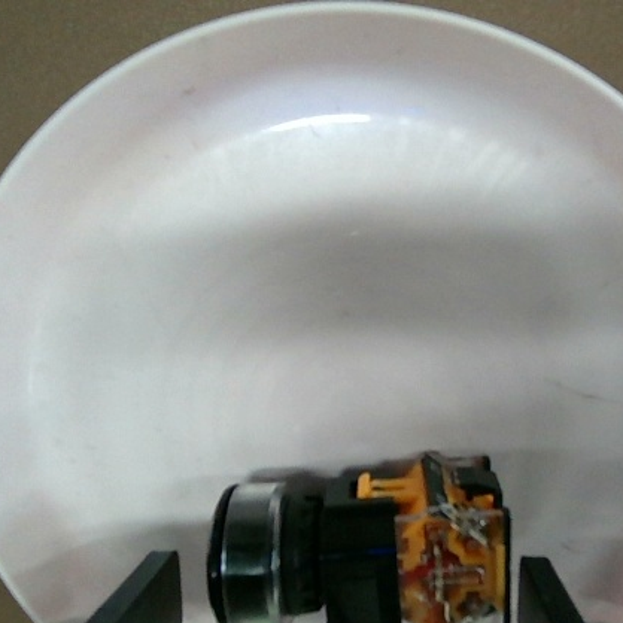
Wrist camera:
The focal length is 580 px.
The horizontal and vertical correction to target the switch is 5 mm to the right and 20 mm up.
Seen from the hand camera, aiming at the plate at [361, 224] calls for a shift up.
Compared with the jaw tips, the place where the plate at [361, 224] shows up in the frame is higher.
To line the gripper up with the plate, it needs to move 3 mm to the right.
